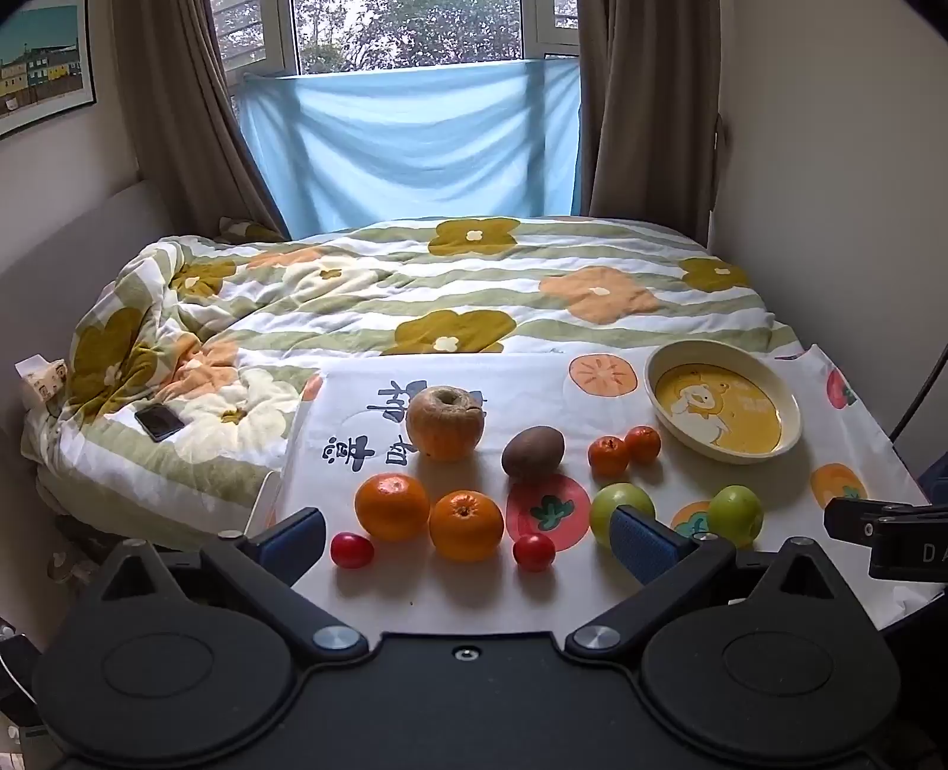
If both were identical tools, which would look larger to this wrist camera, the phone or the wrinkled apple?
the wrinkled apple
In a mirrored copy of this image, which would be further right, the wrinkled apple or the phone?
the phone
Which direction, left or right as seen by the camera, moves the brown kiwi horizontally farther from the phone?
right
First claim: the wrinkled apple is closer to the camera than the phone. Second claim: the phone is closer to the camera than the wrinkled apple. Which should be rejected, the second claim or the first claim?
the second claim
